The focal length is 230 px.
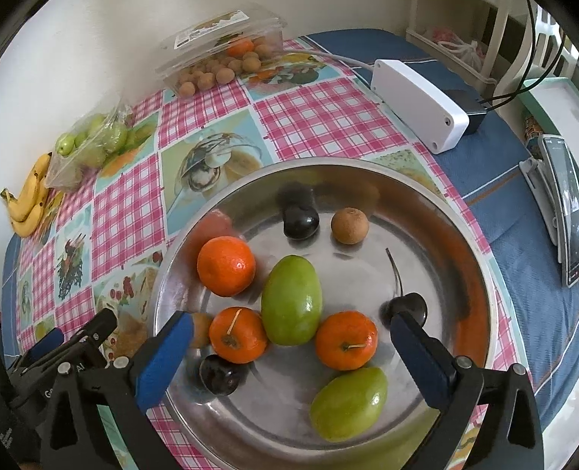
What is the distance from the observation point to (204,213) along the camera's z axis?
0.152m

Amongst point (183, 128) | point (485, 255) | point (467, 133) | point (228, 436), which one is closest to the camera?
point (228, 436)

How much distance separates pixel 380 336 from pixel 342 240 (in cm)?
7.1

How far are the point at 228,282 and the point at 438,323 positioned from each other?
0.144 m

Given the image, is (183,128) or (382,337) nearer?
(382,337)

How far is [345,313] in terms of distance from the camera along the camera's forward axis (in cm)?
12.3

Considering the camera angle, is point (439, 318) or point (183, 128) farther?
point (183, 128)

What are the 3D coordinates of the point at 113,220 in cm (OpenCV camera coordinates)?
(-20.2, -2.0, 21.1)

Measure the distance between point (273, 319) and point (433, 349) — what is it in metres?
0.085

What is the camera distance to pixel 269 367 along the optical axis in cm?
14.0

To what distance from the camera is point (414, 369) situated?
7.4 centimetres

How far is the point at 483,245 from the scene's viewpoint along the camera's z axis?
0.142 metres

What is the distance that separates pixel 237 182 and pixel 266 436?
18.4cm

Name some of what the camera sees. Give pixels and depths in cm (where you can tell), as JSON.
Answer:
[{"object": "brown longan", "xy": [349, 225], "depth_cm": 14.5}, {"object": "white box", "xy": [419, 100], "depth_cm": 16.3}, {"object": "stand", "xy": [544, 197]}, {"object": "steel bowl", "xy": [477, 289], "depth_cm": 11.0}]

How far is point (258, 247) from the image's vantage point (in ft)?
0.555

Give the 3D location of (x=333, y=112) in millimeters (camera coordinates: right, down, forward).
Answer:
(44, -126, 211)

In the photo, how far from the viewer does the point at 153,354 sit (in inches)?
2.61

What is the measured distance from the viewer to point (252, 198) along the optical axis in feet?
0.530
